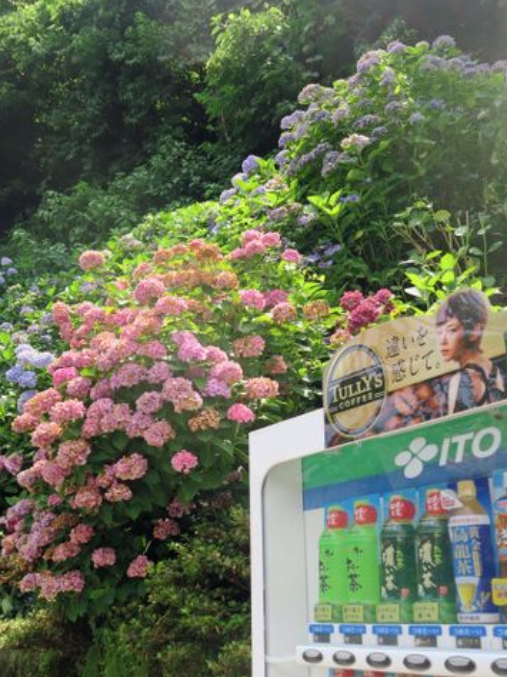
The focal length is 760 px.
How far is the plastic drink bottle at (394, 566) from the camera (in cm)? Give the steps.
Endpoints: (399, 494), (394, 623)
Physical span ≈ 35.4 cm
Span in pixels = √((399 - 394)² + (623 - 494)²) = 129 px
Distance from the camera = focal length · physical span / span in pixels = 760 · 35.4 / 129 = 208.6 cm
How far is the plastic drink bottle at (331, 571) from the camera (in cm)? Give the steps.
Endpoints: (335, 506), (330, 622)
Physical span ≈ 34.9 cm
Span in pixels = √((335 - 330)² + (622 - 506)²) = 116 px
Distance from the camera = focal length · physical span / span in pixels = 760 · 34.9 / 116 = 228.7 cm
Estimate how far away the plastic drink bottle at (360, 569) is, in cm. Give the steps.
Endpoints: (365, 500), (361, 622)
Physical span ≈ 35.3 cm
Span in pixels = √((365 - 361)² + (622 - 500)²) = 122 px
Distance from the camera = focal length · physical span / span in pixels = 760 · 35.3 / 122 = 219.9 cm
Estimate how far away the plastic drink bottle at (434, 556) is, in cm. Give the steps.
Endpoints: (435, 488), (434, 623)
Physical span ≈ 35.3 cm
Span in pixels = √((435 - 434)² + (623 - 488)²) = 135 px
Distance from the camera = focal length · physical span / span in pixels = 760 · 35.3 / 135 = 198.7 cm
